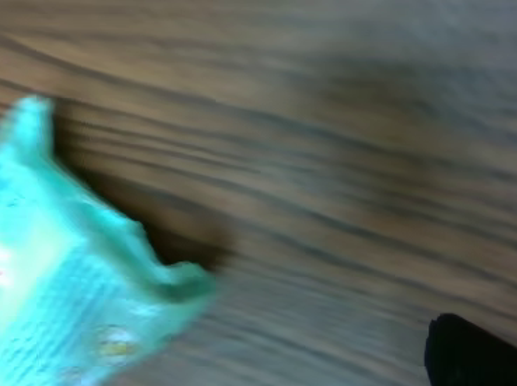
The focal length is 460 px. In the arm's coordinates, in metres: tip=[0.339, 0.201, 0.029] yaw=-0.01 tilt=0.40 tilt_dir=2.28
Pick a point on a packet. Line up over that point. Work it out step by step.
Packet: at (39, 256)
Where the gripper would land: (248, 272)
Gap right in the picture ~ -0.052 m
Gap up in the picture ~ 0.007 m
Picture right, in the arm's axes = (cos(yaw), sin(yaw)) = (cos(-0.01), sin(-0.01)) = (1.000, -0.010)
Picture up, in the arm's axes = (-sin(yaw), cos(yaw)) = (0.010, 1.000)
Move = gap right * picture right + gap up * picture up = -0.052 * (1.000, -0.010) + 0.007 * (0.010, 1.000) = (-0.052, 0.008) m
Target = tip + move = (0.339, 0.201) + (-0.052, 0.008) = (0.287, 0.209) m
Length of the move = sqrt((-0.052)**2 + 0.008**2) = 0.053 m
Lined up before moving (within 0.02 m)? 0.053 >= 0.02, so no
